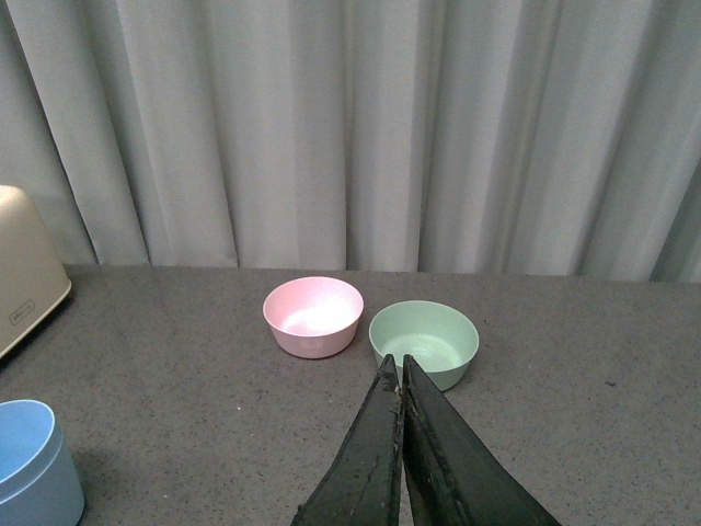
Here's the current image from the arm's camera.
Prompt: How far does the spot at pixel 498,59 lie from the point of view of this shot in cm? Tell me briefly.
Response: That's 53.6cm.

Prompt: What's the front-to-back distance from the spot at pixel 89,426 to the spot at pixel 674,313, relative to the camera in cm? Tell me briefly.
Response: That's about 15.7cm.

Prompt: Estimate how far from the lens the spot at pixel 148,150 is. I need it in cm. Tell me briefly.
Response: Its depth is about 57.3cm.

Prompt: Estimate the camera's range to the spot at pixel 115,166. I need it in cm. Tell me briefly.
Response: It's about 60.2cm away.

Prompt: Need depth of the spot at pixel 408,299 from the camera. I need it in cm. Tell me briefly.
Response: Its depth is about 61.6cm.

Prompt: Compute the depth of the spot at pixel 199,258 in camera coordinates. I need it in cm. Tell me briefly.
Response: 68.2cm, roughly.

